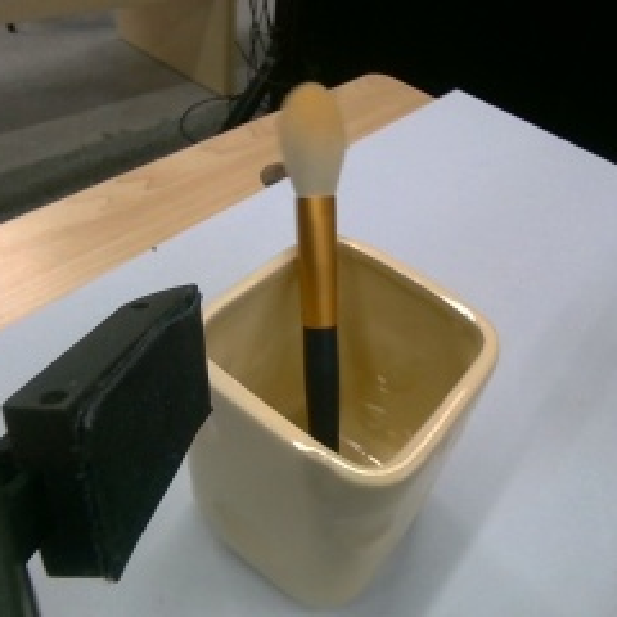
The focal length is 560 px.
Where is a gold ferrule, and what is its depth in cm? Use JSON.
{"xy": [314, 209], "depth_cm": 19.2}
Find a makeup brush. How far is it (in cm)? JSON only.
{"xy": [312, 127], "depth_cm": 18.3}
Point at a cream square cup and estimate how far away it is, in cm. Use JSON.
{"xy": [312, 507], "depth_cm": 15.8}
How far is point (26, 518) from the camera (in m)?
0.063
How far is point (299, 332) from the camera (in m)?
0.230
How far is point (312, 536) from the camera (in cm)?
16.9
